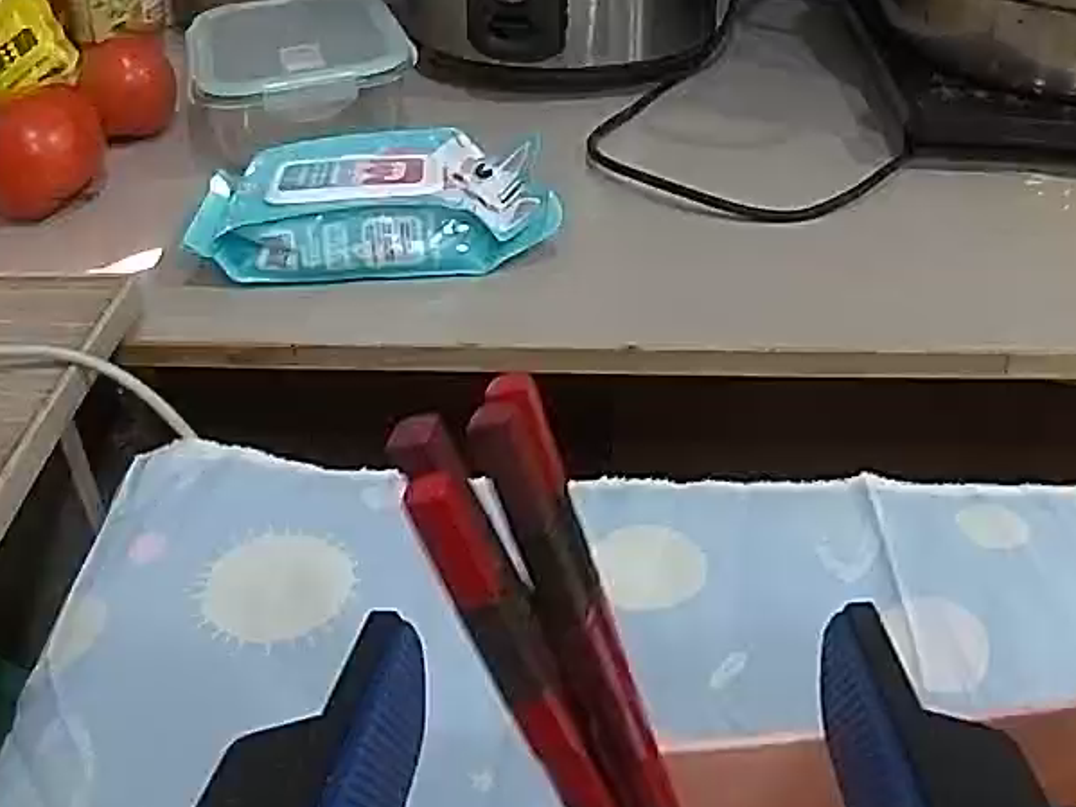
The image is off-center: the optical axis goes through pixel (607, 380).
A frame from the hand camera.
<question>The camera defines the axes x right, y up, z backward. What's the position of the wipes pack relative to it in mm?</question>
<answer>(-109, 73, -571)</answer>
